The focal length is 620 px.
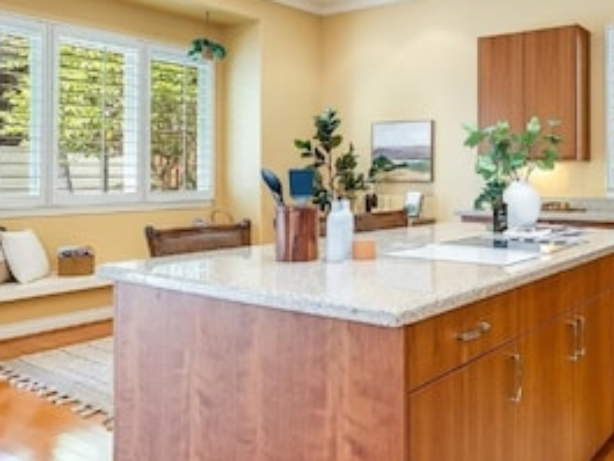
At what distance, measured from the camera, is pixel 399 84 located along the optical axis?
613 centimetres

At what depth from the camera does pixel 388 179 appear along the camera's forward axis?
20.7 feet

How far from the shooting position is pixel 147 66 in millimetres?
6141

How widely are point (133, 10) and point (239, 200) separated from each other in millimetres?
2014

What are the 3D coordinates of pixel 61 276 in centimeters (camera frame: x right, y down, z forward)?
(-182, 32, 554)

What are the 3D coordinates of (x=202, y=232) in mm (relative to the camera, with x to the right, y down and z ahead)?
(-374, -4, 2613)

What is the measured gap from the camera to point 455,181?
579cm

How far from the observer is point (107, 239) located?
19.8ft

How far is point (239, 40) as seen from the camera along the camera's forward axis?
6513mm

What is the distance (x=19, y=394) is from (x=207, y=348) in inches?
100

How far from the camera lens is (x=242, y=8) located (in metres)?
6.09

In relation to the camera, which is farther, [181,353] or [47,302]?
[47,302]

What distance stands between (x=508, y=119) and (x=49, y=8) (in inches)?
151

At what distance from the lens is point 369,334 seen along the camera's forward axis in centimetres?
144

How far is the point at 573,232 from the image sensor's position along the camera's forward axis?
271 cm

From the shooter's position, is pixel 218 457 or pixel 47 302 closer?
pixel 218 457

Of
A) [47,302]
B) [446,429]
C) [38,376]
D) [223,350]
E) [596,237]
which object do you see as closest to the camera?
[446,429]

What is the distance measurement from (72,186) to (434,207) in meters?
3.15

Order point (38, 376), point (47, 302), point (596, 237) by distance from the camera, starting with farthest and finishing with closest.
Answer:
point (47, 302) > point (38, 376) > point (596, 237)

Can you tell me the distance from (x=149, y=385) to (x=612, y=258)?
71.1 inches

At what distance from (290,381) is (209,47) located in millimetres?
5221

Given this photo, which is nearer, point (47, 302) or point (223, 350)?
point (223, 350)

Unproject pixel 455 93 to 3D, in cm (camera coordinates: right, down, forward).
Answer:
(142, -131, 567)
